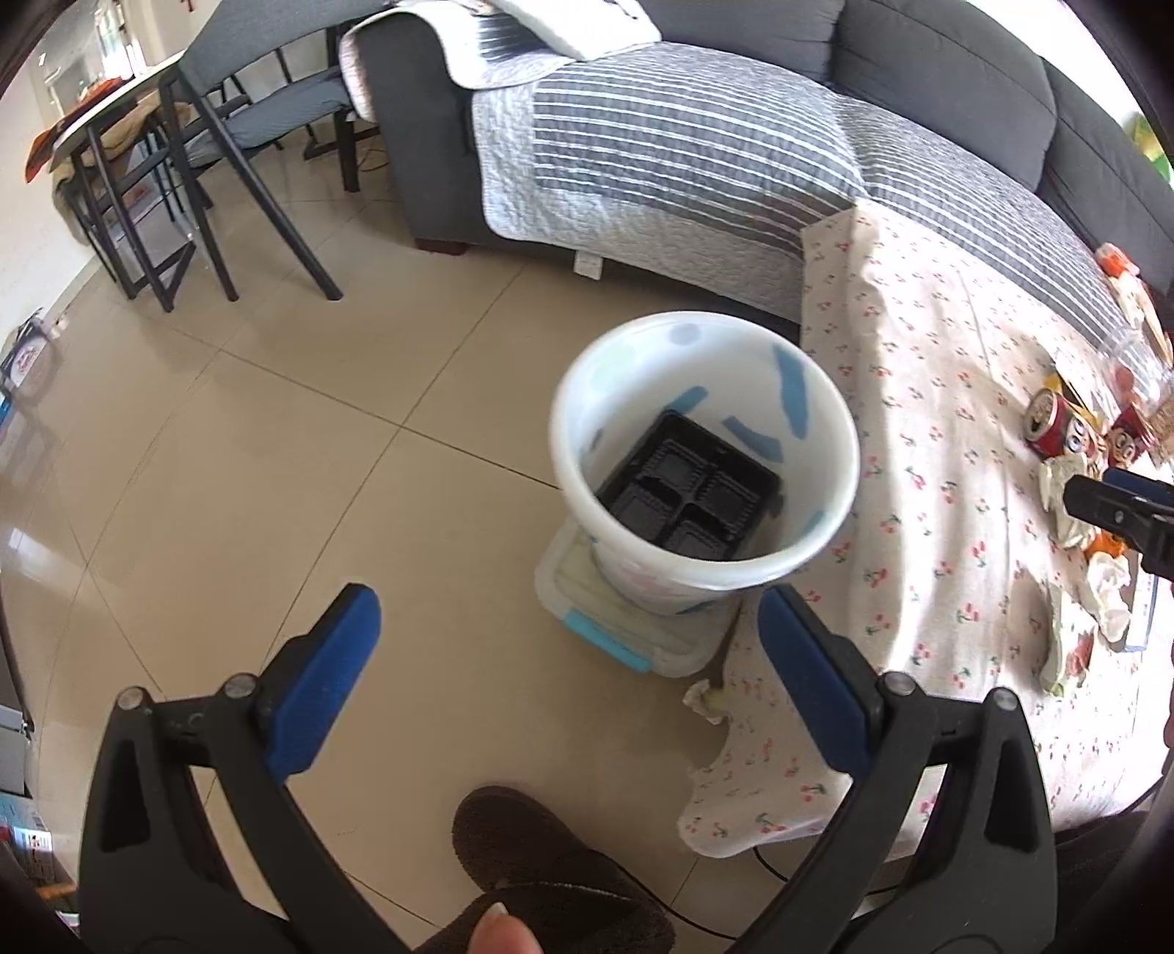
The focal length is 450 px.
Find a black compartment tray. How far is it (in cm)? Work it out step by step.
Location: (690, 494)
Edge pixels: (629, 454), (751, 534)
Span in the image = √((751 - 629)² + (534 - 454)²) = 146 px
Physical span ≈ 11.4 cm
Depth = focal length × physical span / span in the image = 450 × 11.4 / 146 = 35.1 cm
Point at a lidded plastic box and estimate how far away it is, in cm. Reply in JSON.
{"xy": [624, 632], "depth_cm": 36.5}
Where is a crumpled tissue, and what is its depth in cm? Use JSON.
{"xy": [705, 701], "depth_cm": 41.5}
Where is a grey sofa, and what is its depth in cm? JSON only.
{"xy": [661, 146], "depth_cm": 46.6}
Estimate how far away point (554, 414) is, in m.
0.260
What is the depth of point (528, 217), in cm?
64.3
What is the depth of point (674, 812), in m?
0.382
